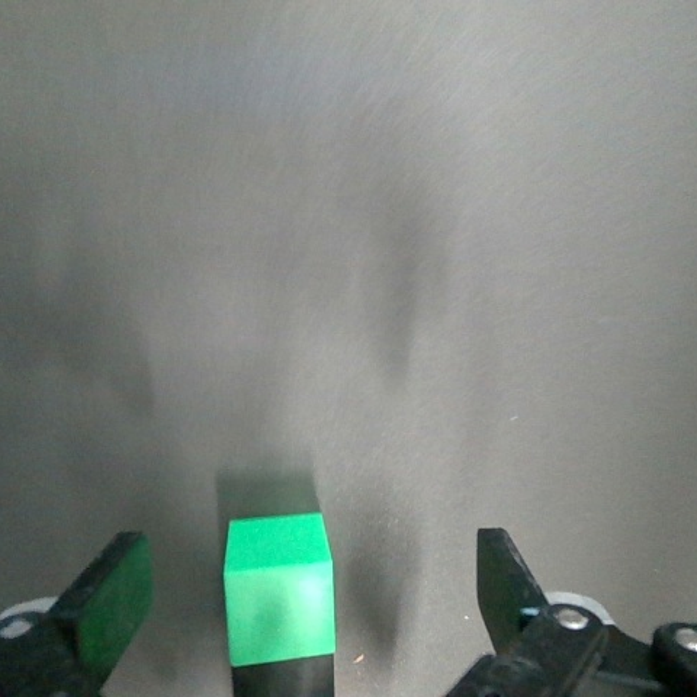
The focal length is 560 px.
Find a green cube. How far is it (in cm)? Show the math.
Pixel: (279, 559)
Edges: (274, 517), (284, 659)
Apparent size = sqrt((284 - 274)^2 + (659 - 517)^2) = 142 px
Physical size ≈ 4.8 cm
Depth = focal length * physical size / apparent size = 560 * 4.8 / 142 = 18.9 cm
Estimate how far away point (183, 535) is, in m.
0.213
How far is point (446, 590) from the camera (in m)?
0.230
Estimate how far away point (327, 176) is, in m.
0.193
